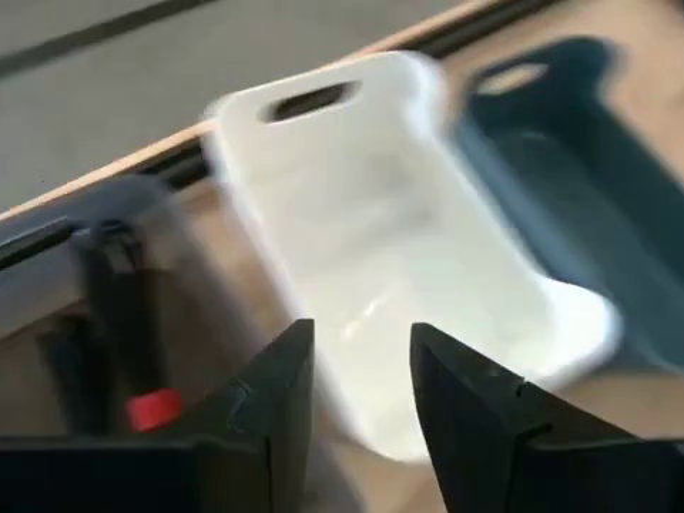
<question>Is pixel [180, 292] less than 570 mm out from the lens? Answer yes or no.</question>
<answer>yes</answer>
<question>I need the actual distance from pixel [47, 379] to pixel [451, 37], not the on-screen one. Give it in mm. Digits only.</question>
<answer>383</answer>
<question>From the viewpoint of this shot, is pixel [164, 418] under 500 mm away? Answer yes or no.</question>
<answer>yes</answer>
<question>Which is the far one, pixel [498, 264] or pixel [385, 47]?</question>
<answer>pixel [385, 47]</answer>
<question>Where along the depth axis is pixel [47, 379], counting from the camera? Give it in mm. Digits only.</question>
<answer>240</answer>
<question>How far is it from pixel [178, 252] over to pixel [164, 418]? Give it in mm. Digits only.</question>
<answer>105</answer>
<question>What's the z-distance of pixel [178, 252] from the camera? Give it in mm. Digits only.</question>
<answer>283</answer>
